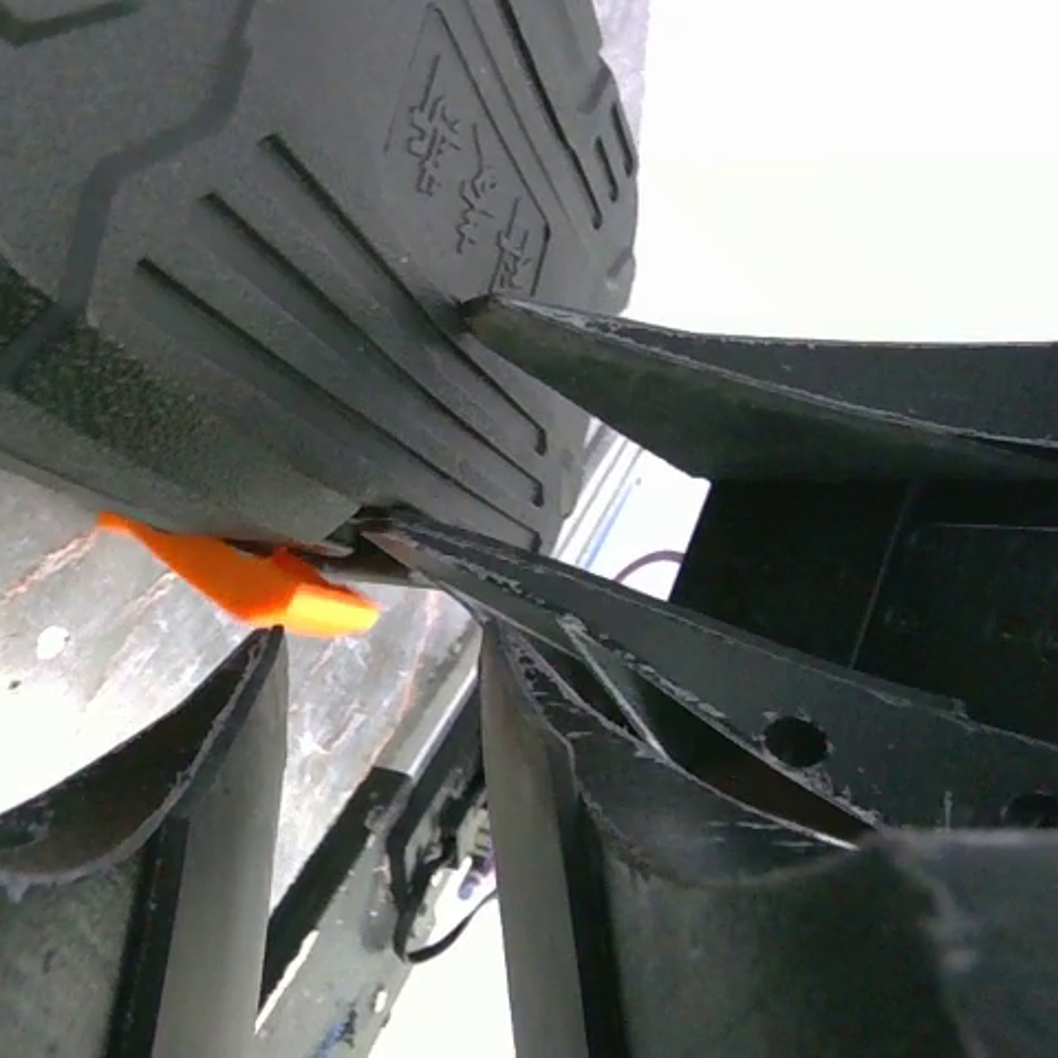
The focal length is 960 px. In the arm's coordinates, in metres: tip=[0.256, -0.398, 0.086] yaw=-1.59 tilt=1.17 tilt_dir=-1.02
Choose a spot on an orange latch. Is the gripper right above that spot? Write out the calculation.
Orange latch: pixel (267, 589)
Going straight down, the gripper lands at: (23, 565)
Error right in the picture ≈ 0.008 m
Error up in the picture ≈ 0.002 m
Picture right, in the arm's axes = (cos(yaw), sin(yaw)) = (cos(-1.59), sin(-1.59)) = (-0.019, -1.000)
Picture up, in the arm's axes = (-sin(yaw), cos(yaw)) = (1.000, -0.019)
Move = error right · picture right + error up · picture up = 0.008 · (-0.019, -1.000) + 0.002 · (1.000, -0.019) = (0.002, -0.008) m
Goal = tip + move = (0.256, -0.398) + (0.002, -0.008) = (0.258, -0.406) m
Distance to move = √(0.002² + (-0.008)²) = 0.008 m
Lined up (within 0.02 m)? 0.008 < 0.02, so yes
